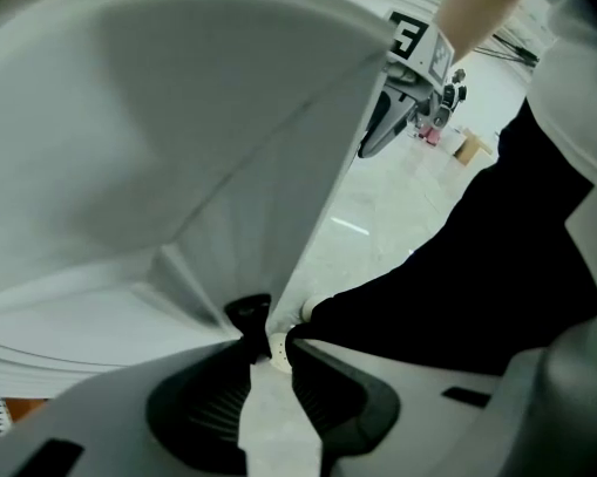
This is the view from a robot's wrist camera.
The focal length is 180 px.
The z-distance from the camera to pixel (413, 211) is 123.8 centimeters.
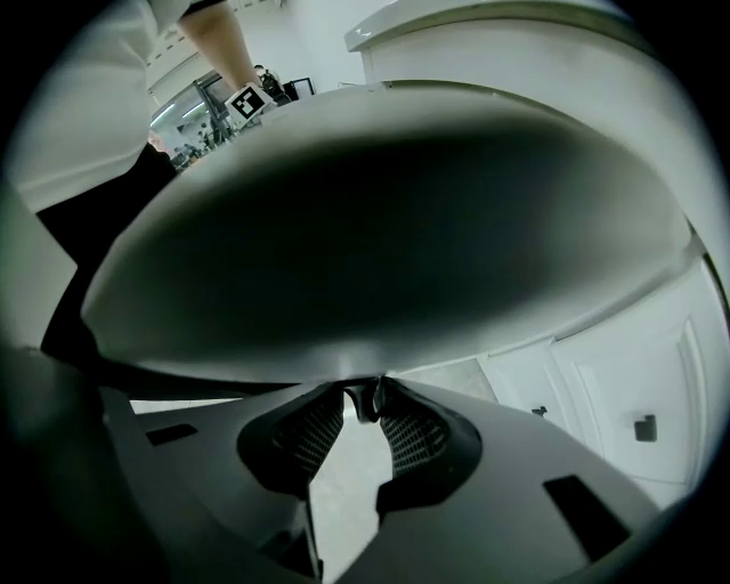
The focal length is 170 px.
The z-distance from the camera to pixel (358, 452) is 48.7 centimeters.
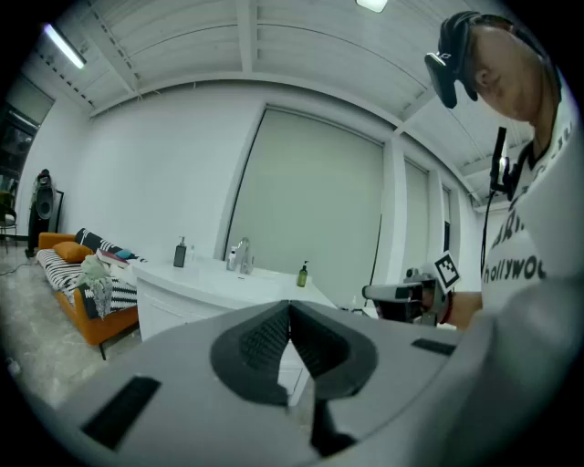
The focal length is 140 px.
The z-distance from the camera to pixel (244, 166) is 122.2 centimeters.
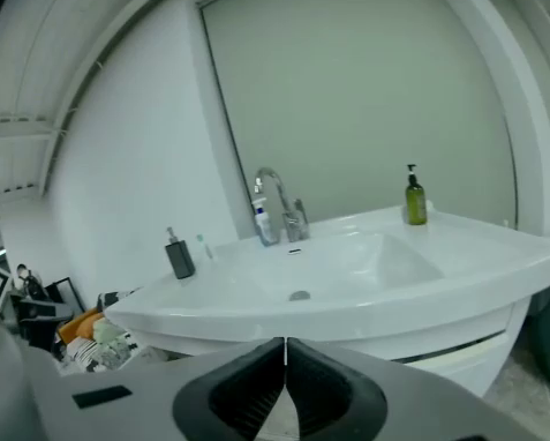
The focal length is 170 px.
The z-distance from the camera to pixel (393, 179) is 71.1 centimeters.
